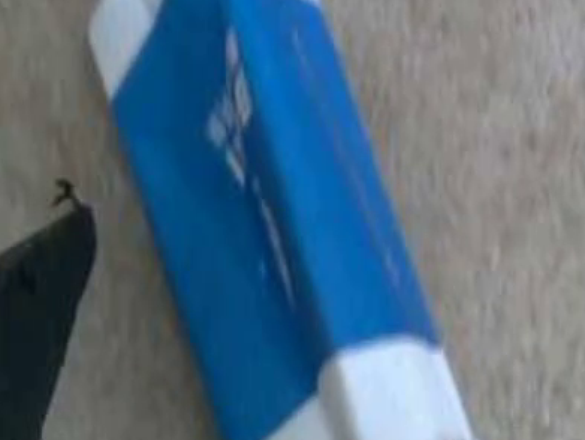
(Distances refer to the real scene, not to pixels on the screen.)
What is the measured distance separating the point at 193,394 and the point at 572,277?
0.14 meters

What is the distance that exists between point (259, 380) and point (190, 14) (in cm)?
7.3

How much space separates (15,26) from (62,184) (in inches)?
1.35

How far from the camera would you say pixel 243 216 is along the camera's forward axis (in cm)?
18.5

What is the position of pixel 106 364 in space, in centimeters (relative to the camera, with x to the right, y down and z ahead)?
(-5.0, 3.0, 19.9)

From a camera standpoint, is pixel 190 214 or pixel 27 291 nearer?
pixel 27 291

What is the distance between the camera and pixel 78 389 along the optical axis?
196mm

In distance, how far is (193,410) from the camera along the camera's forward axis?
0.21 meters

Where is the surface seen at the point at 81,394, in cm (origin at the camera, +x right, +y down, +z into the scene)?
(-5.6, 3.5, 19.6)

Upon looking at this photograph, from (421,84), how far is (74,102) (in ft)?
0.36

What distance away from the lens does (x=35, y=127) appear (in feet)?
0.65

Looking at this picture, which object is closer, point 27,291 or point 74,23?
point 27,291

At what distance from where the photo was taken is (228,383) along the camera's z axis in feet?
0.64

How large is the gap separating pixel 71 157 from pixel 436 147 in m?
0.12

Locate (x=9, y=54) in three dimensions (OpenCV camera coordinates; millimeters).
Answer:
(-75, -33, 198)

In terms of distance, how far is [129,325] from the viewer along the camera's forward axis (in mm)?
202

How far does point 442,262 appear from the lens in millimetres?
238

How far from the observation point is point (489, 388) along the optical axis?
0.24 meters

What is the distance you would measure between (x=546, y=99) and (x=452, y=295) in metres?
0.07

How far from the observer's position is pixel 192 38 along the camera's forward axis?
0.597ft
